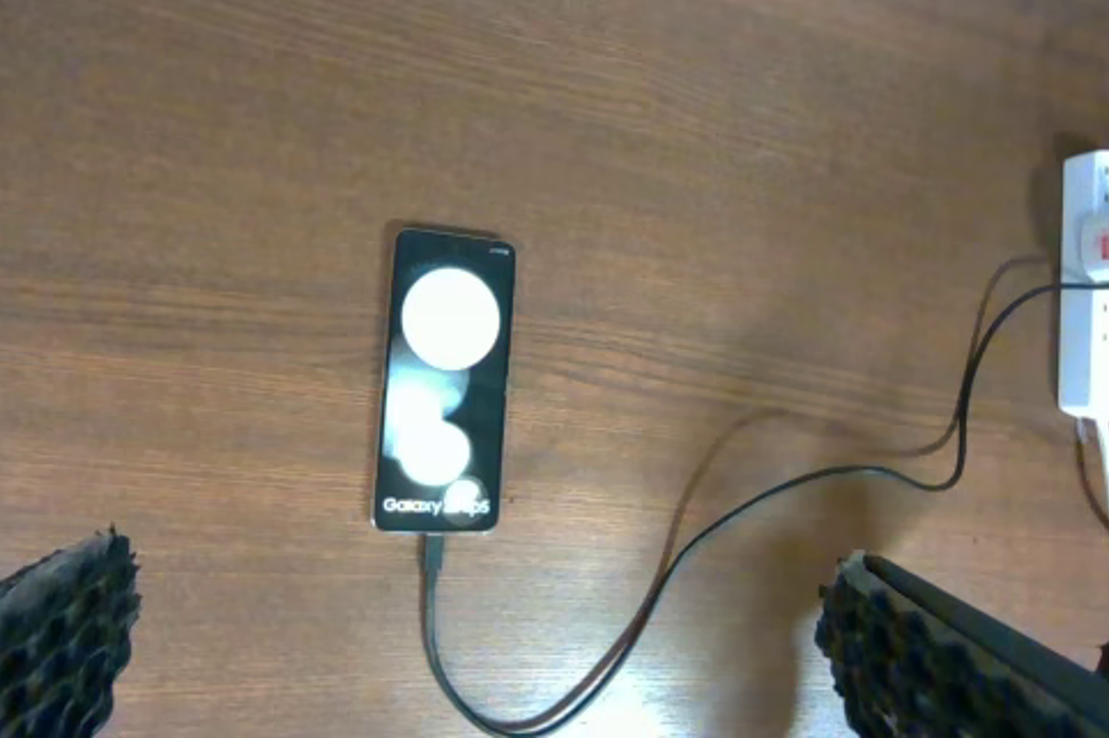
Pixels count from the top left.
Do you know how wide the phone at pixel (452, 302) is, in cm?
7cm

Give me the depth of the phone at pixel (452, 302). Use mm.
419mm

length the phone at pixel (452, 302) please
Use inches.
7in

